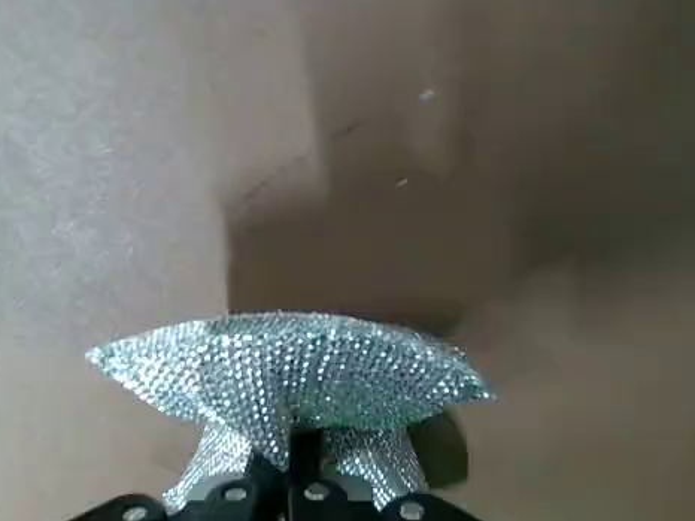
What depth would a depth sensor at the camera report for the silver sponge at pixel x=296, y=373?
13.0 centimetres
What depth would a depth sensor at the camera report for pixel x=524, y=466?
18.9 centimetres
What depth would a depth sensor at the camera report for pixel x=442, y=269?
14.6 centimetres
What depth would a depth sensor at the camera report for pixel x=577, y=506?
20.0 centimetres
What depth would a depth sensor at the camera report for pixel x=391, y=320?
15.6 centimetres
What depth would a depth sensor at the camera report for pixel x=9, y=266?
15.2 centimetres
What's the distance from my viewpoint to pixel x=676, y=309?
15.0 centimetres
